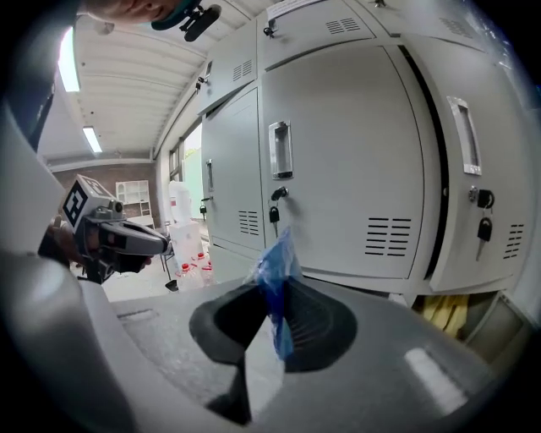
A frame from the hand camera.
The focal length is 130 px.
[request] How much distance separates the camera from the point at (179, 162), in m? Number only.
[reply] 2.611
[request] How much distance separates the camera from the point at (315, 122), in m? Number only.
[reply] 0.178
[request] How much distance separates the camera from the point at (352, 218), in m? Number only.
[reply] 0.176
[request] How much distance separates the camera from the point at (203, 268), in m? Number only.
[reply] 1.128
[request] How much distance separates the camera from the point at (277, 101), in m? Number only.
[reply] 0.203
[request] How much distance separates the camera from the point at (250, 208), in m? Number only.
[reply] 0.313
